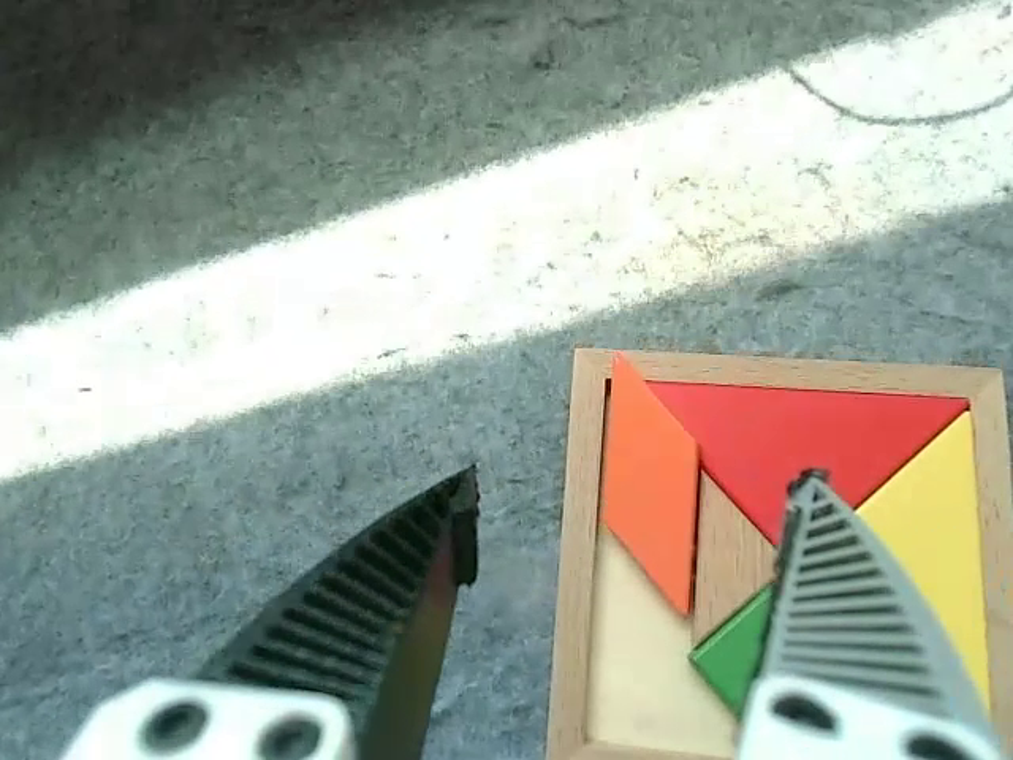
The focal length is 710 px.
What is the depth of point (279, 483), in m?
0.23
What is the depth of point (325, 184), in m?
0.26
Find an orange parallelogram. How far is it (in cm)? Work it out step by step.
Location: (649, 483)
Edge pixels: (603, 484), (696, 488)
Size in pixels = √((696 - 603)² + (488 - 484)²) = 93 px
Real size ≈ 2.6 cm
Distance = focal length × real size / size in pixels = 710 × 2.6 / 93 = 19.8 cm
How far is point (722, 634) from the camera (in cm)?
19.4
